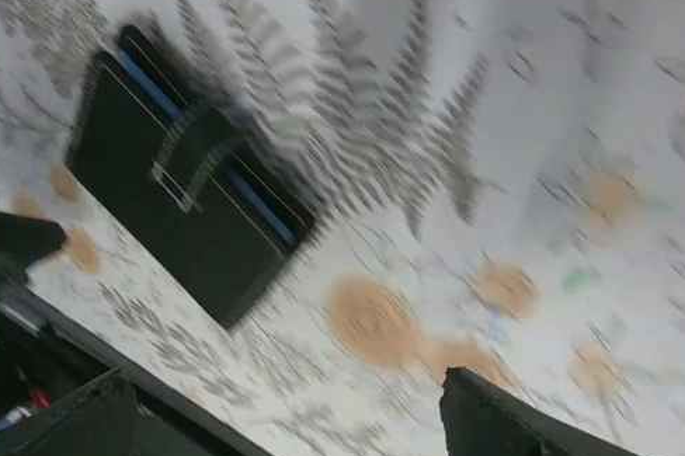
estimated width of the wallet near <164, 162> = 10.2 centimeters
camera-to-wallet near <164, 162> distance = 22.1 centimeters
